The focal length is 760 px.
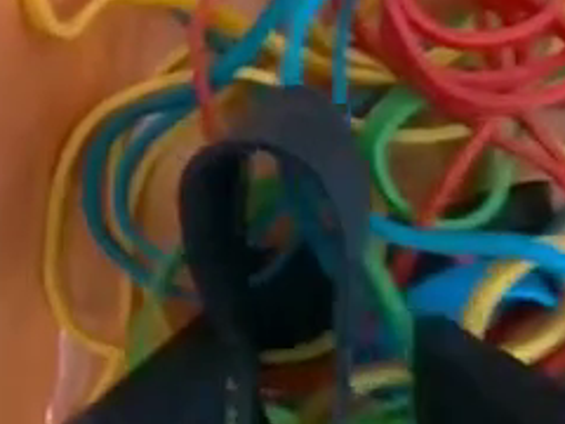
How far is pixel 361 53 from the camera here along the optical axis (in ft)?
0.385

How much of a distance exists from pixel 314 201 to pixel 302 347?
0.076ft

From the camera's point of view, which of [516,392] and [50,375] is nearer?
[516,392]

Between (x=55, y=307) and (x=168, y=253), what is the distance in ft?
0.073

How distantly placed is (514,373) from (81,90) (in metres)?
0.078

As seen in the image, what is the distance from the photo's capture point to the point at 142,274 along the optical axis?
0.418 ft

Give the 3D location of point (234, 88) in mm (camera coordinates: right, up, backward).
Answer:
(-8, 19, -119)

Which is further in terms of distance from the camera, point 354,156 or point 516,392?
point 354,156

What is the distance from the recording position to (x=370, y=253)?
10.0 cm

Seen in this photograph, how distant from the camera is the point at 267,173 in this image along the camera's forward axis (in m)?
0.114

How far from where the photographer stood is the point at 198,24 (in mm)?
119

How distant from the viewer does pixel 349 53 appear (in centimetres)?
11.8

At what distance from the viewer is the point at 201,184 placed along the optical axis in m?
0.092

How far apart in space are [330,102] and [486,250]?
0.030 meters

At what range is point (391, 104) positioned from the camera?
0.114 metres

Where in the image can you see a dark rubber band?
(276,220)

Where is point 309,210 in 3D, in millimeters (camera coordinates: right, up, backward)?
(3, 0, -103)

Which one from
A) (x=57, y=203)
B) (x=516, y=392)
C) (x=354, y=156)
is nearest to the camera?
(x=516, y=392)
